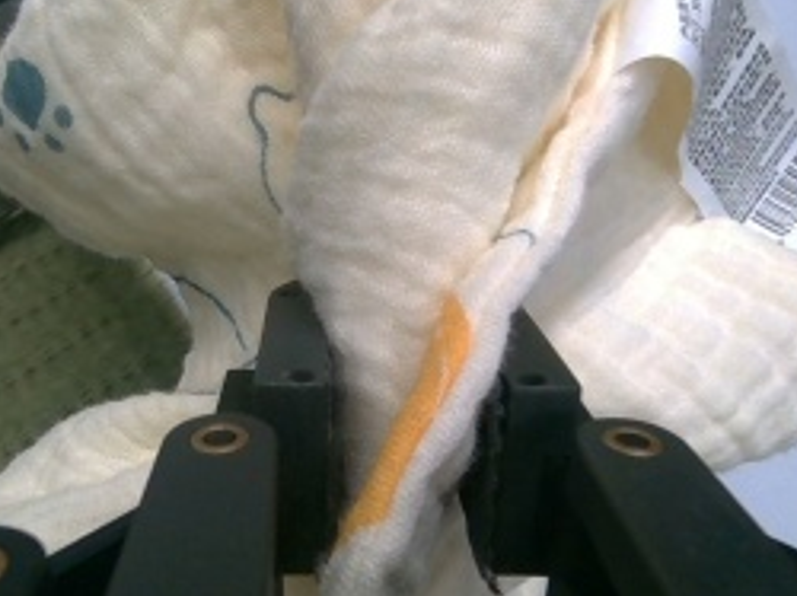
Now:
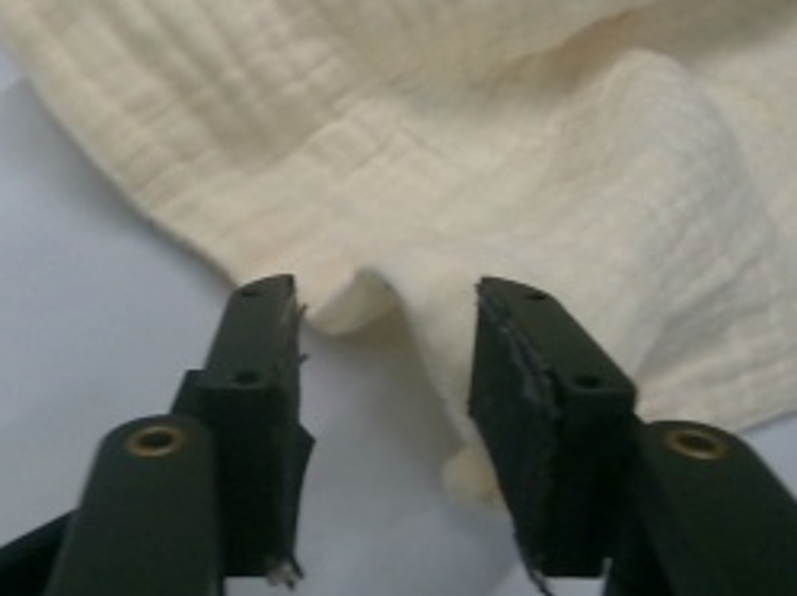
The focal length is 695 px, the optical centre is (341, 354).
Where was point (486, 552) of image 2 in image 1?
hidden
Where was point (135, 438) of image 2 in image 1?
on the gripper
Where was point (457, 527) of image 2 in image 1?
hidden
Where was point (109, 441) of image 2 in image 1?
on the gripper
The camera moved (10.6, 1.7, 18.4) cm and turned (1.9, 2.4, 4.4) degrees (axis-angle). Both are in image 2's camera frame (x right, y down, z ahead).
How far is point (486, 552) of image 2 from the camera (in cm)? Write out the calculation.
Match in image 1: hidden, so can't triangulate
Estimated depth: about 13.6 cm
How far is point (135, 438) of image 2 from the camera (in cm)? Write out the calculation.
Match in image 1: it moves with the camera, so can't triangulate
Estimated depth: about 7.7 cm
